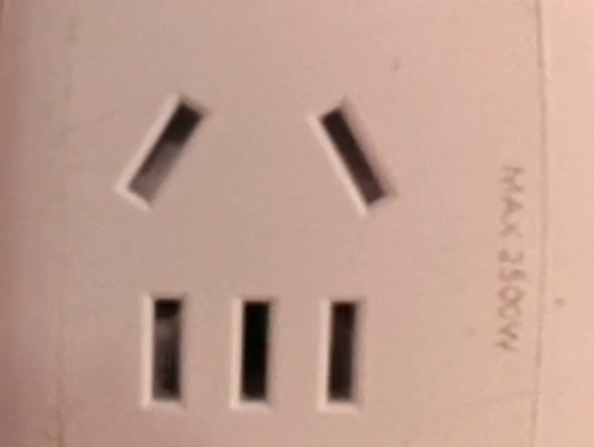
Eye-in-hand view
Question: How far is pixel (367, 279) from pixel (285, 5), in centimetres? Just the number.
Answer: 2.2

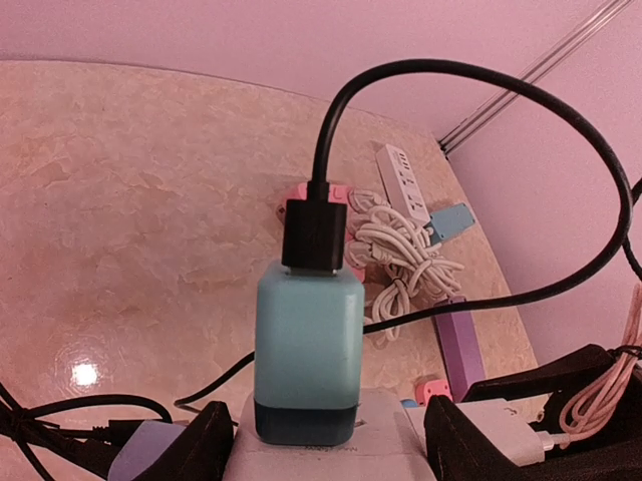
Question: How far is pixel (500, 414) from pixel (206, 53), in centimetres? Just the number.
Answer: 52.3

